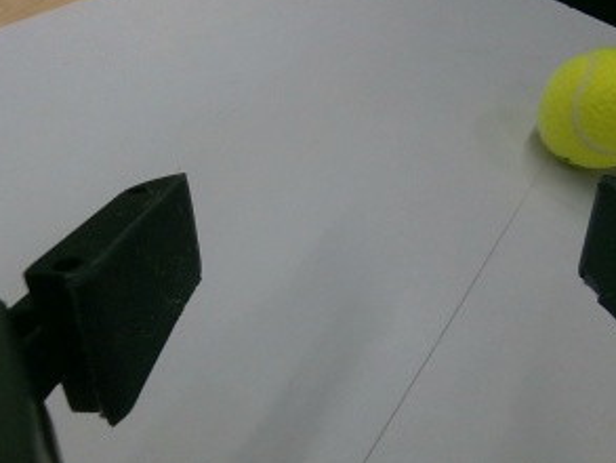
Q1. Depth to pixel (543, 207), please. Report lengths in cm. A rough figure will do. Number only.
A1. 24

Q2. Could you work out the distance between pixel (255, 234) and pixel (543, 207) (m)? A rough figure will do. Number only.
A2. 0.16

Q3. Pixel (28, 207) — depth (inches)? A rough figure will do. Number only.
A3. 8

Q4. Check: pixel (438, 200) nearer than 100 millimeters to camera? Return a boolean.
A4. false

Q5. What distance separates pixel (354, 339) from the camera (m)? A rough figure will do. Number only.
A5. 0.18

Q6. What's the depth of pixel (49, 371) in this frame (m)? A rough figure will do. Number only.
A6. 0.07

